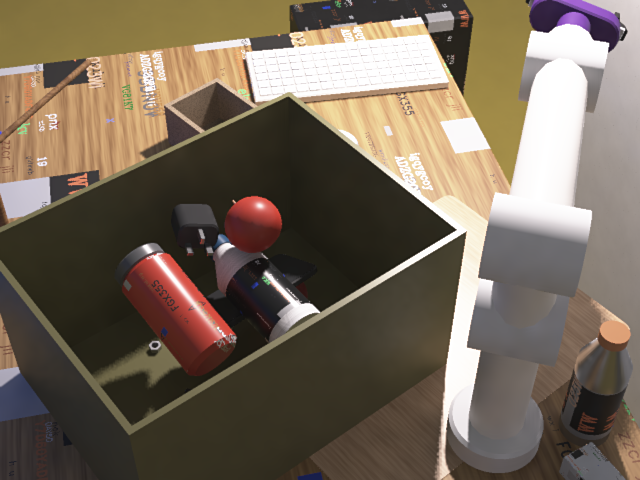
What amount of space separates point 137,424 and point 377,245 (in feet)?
1.368

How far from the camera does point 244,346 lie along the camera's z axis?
120.8 cm

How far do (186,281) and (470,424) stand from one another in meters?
0.341

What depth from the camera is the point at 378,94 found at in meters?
1.560

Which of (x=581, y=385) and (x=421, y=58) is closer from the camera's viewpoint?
(x=581, y=385)

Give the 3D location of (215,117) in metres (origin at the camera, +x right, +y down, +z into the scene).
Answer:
(-0.156, -0.182, 1.510)

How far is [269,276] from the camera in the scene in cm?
109.2

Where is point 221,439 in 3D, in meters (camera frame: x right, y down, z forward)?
(-0.094, 0.190, 0.964)

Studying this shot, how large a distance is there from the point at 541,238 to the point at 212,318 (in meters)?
0.366

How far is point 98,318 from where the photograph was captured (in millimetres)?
1208

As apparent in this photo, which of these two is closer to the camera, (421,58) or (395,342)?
(395,342)

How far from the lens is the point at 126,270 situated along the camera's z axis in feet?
3.523

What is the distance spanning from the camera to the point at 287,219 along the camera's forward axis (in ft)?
4.382

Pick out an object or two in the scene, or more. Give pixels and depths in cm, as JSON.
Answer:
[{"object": "bottle", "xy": [597, 386], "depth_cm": 104.0}]

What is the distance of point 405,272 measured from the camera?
1007mm

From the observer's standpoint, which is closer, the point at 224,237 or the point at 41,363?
the point at 41,363

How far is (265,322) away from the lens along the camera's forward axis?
1.071m

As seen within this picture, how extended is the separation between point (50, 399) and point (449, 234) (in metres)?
0.465
